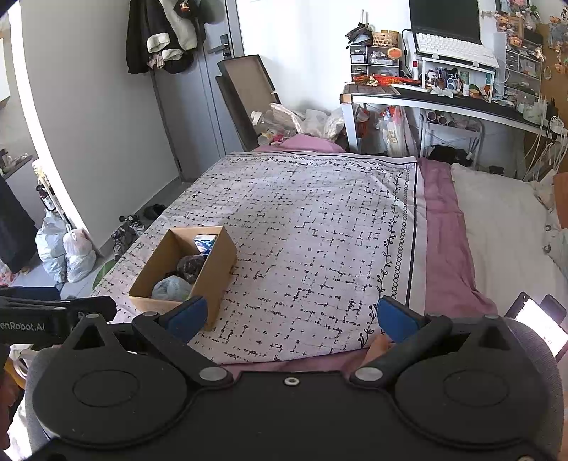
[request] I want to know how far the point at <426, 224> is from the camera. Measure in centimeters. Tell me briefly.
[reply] The z-distance from the camera to the point at <426, 224> is 59.3 cm.
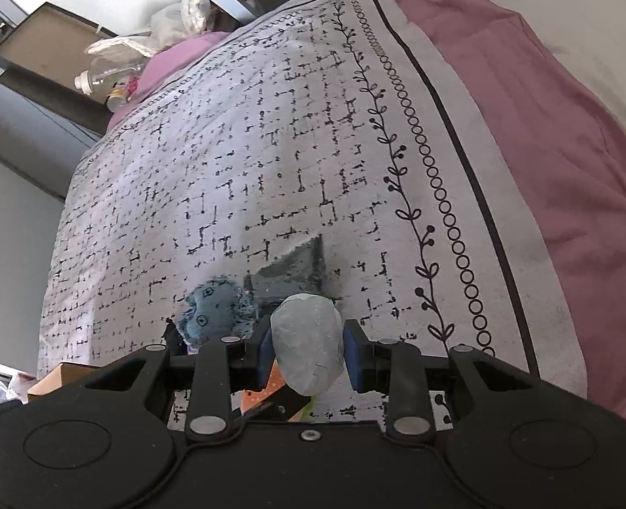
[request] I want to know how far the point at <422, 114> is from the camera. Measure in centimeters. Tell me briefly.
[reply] The z-distance from the camera to the point at <422, 114> is 28.7 cm.
